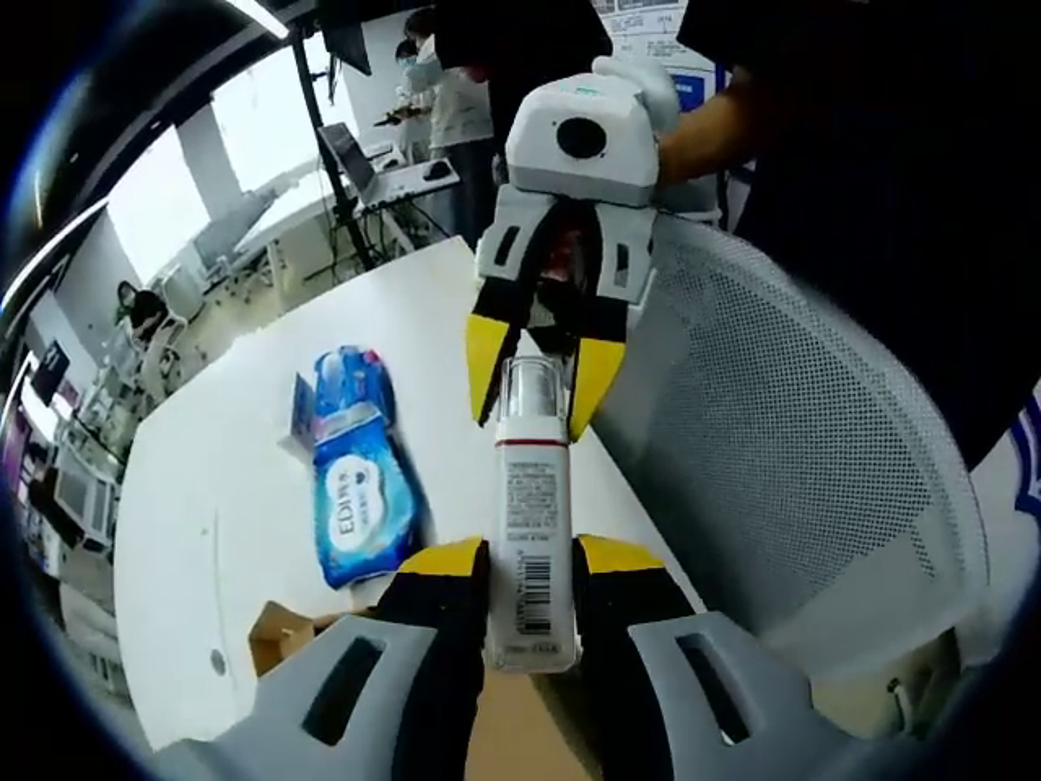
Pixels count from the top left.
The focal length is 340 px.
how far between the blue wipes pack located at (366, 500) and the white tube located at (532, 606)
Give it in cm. Roughly 27.3 cm in a straight line.
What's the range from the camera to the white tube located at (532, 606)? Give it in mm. I'd estimate 89 mm.
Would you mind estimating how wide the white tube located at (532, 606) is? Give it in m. 0.023 m
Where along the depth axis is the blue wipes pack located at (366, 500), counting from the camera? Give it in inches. 11.8 in.
